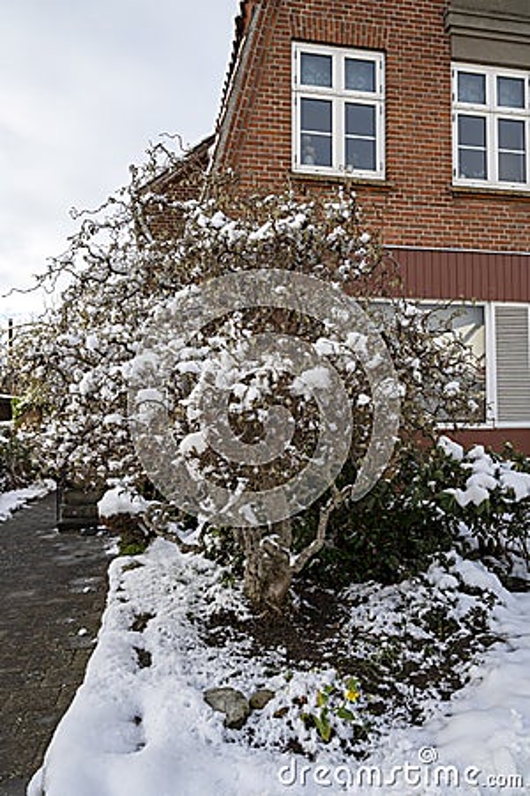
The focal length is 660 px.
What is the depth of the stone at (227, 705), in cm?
312.3
